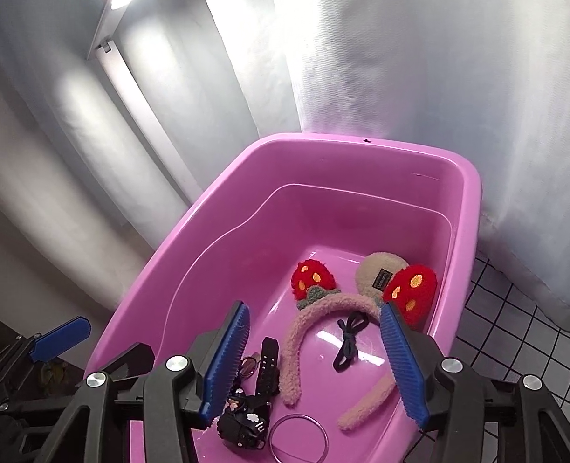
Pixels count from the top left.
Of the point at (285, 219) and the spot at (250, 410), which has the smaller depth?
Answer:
spot at (250, 410)
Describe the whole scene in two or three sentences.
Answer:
A gripper with blue pads on its fingers is reaching over a pink tub. Inside are a fuzzy headband with red, yellow-spotted plush decorations, a bundled black cord, a thin ring and a black strap with a dark charm attached. Pale silvery curtains hang behind the tub, and the floor has a white grid pattern with dark lines.
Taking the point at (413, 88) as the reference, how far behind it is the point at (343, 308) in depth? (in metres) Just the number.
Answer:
0.109
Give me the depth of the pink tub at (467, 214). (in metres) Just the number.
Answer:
0.171
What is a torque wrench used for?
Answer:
It is used to tighten a bolt or nut to a specific torque.
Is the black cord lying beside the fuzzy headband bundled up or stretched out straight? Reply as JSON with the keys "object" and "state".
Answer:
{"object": "black cord", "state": "bundled up"}
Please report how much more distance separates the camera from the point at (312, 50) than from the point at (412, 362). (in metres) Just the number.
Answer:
0.132
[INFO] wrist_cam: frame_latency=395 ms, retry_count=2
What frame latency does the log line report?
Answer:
395 ms
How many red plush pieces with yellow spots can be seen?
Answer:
Two red pieces
